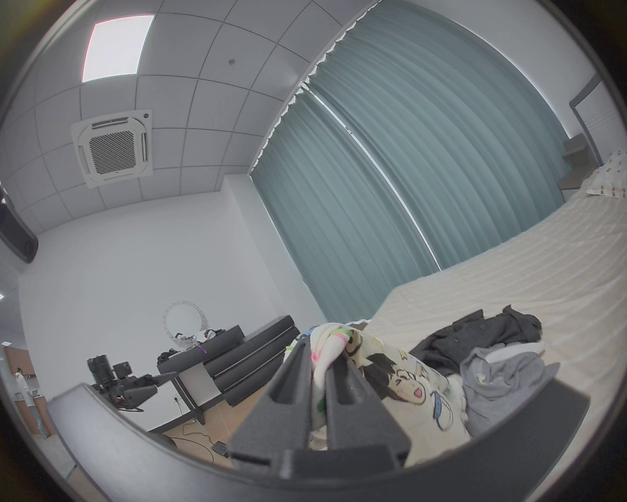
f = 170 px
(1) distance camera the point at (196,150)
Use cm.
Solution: 172.1 centimeters
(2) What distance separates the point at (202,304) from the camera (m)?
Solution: 1.857 meters
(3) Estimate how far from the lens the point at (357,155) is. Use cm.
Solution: 145.1 centimeters
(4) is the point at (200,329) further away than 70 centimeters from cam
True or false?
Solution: True
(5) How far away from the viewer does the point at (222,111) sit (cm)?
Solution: 145.1 centimeters
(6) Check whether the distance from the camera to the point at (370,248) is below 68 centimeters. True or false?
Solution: False
